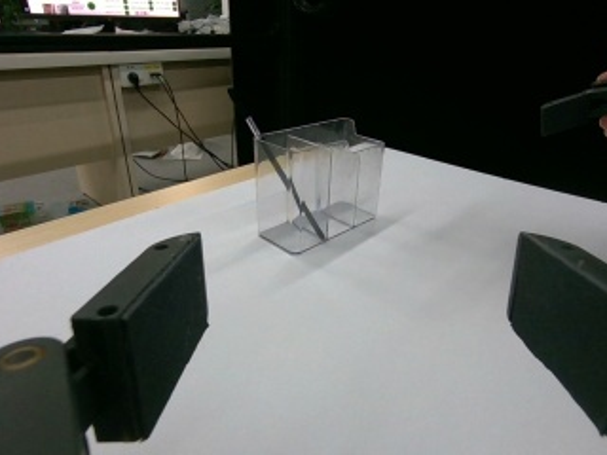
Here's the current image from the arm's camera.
Prompt: What's the length of the vector from the container at pixel (319, 186) to the stick at pixel (285, 179)?
[A] 6.7 cm
[B] 3.3 cm
Response: B

Prompt: Compare the depth of the stick at pixel (285, 179) and the surface at (321, 332). Which is farther?
[A] the stick at pixel (285, 179)
[B] the surface at (321, 332)
Response: A

Prompt: Compute the depth of the container at pixel (319, 186) in camera coordinates.
[A] 19.0 cm
[B] 37.4 cm
Response: B

Prompt: Which of the surface at (114, 160) or the surface at (128, 230) is the shorter distance from the camera?
[A] the surface at (128, 230)
[B] the surface at (114, 160)
Response: A

Prompt: Distance of the surface at (399, 292) relative to the surface at (110, 129)?
[A] 451.4 cm
[B] 149.8 cm
[C] 260.0 cm
[D] 86.3 cm
Response: B

Prompt: i need the depth for the surface at (539, 200)
[A] 104.3 cm
[B] 53.0 cm
Response: B

